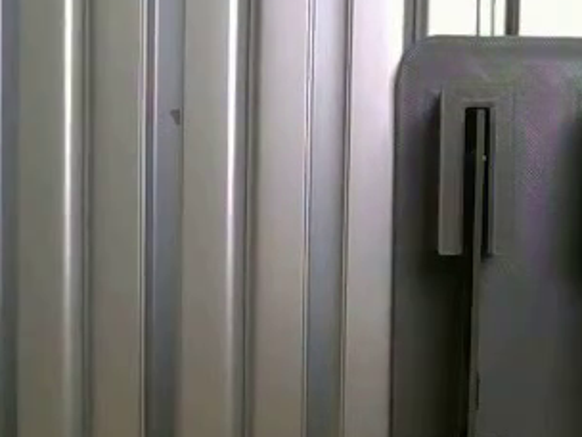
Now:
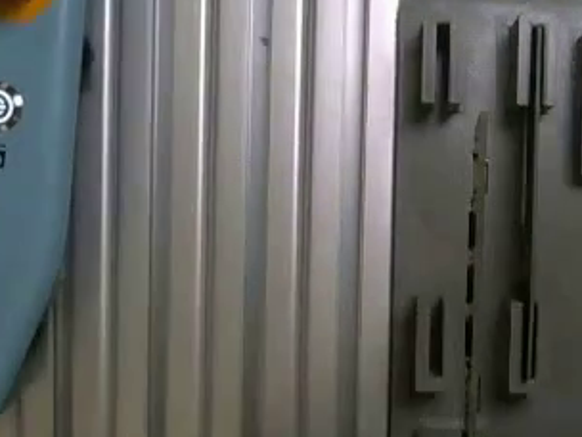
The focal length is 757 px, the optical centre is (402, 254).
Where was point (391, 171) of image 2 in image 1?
[387, 342]
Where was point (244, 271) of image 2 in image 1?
out of view
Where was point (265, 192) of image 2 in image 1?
[176, 373]
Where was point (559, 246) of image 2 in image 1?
out of view
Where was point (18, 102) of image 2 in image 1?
out of view
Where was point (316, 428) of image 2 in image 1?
out of view
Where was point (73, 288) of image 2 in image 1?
out of view
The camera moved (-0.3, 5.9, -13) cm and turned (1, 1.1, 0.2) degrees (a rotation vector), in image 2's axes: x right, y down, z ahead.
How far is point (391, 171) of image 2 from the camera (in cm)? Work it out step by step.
Match in image 1: (387, 342)
Lens distortion: small
With the camera's turn undone = (387, 342) rotated by (-1, -1.1, -0.2) degrees = (373, 356)
Shift in y = 356 - 171 = 185 px
Pixels from centre = 356 - 254 = 102 px
Depth = (focal length * move down - pixels from centre * move ahead) / shift = (757 * 5.9 - 102 * (-13)) / 185 = (4466.3 - (-1326)) / 185 = 5792.3 / 185 = 31.3 cm
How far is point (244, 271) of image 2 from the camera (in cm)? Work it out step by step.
Match in image 1: out of view, so can't triangulate
Depth ~ 31.5 cm
